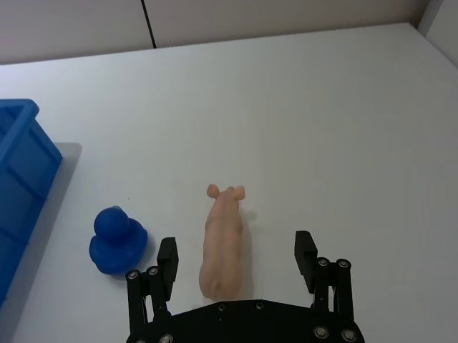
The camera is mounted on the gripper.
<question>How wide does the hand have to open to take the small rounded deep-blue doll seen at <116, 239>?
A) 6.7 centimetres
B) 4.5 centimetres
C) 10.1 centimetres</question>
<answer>B</answer>
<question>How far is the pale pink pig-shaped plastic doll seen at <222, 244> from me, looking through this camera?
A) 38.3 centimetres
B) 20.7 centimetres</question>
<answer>B</answer>
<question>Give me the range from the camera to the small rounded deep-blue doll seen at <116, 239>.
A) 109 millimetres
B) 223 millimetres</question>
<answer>B</answer>
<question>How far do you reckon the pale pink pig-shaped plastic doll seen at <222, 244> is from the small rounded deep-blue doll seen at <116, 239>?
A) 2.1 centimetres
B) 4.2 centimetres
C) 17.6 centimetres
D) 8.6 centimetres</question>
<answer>D</answer>
